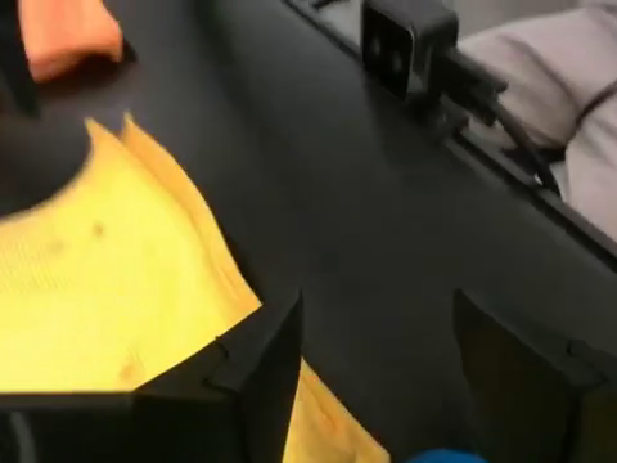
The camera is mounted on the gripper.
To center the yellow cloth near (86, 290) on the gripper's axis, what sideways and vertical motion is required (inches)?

Go 5.0in left and 1.3in down.

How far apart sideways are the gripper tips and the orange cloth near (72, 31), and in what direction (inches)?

It comes to 8.0in left.

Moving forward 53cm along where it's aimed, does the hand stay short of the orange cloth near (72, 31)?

no

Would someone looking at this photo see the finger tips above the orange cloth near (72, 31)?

No.

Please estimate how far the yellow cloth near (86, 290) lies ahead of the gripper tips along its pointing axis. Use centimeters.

7.3cm along the approach axis.

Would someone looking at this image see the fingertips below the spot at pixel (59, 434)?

No.

